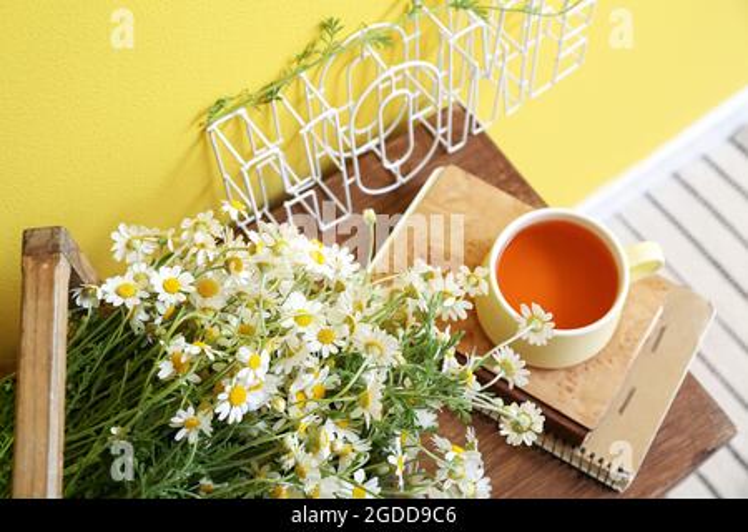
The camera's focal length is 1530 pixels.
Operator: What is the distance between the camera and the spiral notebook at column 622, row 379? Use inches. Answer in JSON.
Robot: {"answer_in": 36.3}
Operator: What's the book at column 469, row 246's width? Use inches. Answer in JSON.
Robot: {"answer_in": 5.2}
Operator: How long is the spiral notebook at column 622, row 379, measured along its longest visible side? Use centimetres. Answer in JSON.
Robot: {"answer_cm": 20.8}
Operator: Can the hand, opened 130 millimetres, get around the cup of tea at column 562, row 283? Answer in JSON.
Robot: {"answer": true}
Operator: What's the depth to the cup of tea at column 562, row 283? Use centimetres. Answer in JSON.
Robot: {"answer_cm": 90.5}
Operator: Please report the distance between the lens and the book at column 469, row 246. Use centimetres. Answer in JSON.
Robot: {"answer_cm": 94.8}
